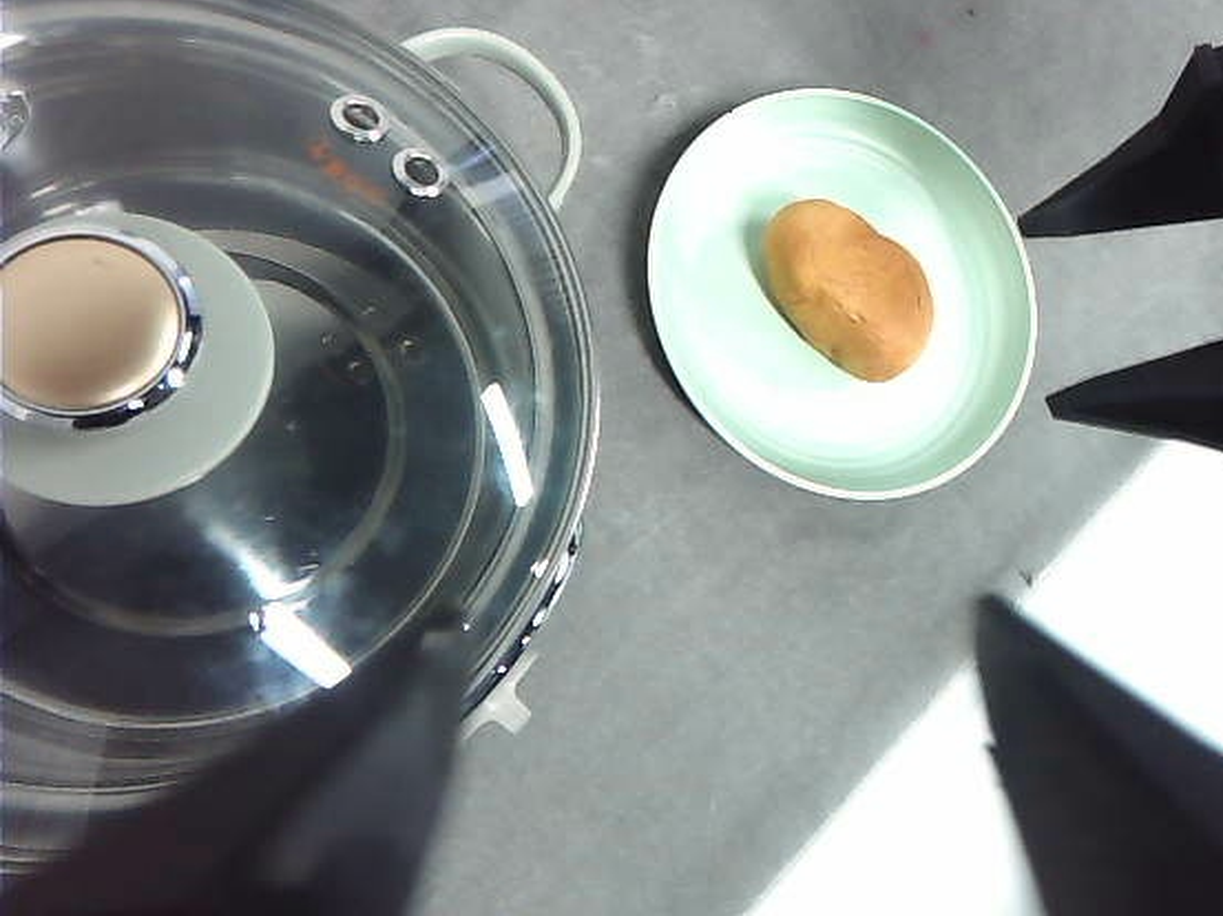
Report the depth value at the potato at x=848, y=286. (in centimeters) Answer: I'd estimate 46.4 cm.
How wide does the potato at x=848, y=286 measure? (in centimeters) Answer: Somewhere near 6.0 cm.
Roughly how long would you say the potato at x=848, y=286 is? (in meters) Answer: That's around 0.093 m.
